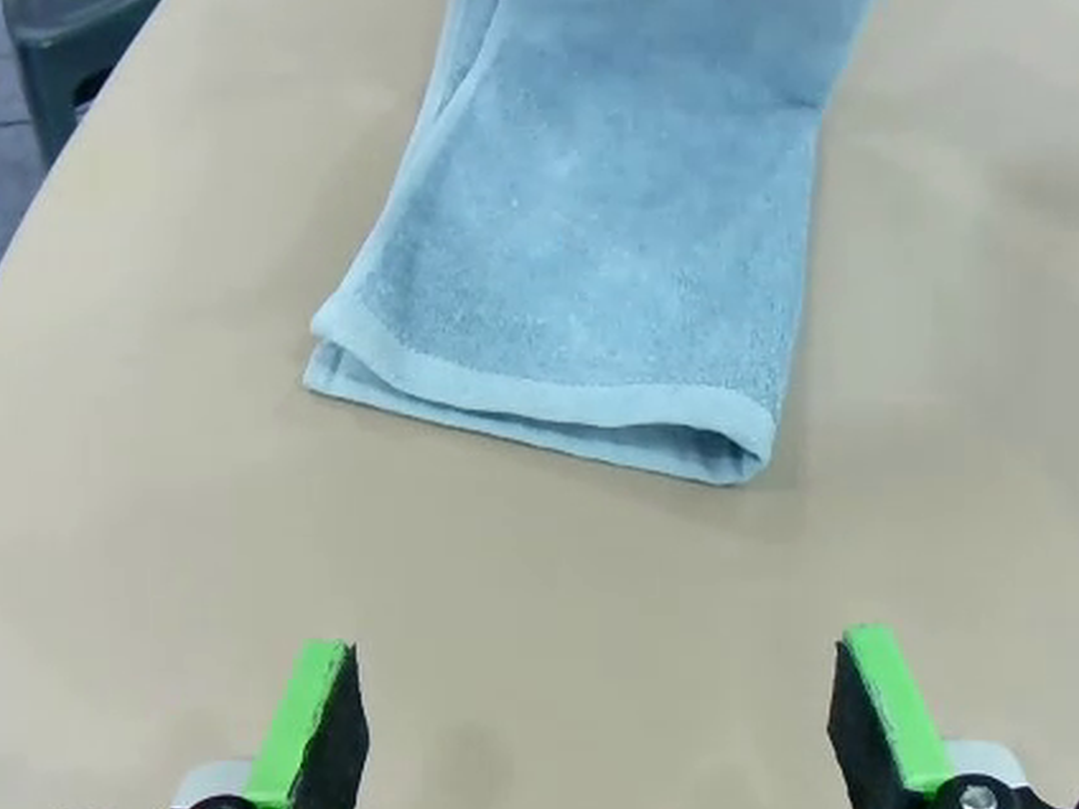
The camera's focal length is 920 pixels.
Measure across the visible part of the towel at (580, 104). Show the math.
Real size: about 17.5 cm
Opposite edges: (435, 69), (813, 162)
Size in the image = sqrt((813 - 435)^2 + (162 - 69)^2) = 389 px
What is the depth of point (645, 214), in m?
0.37
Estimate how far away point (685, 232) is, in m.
0.37
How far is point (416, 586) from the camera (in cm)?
28.4
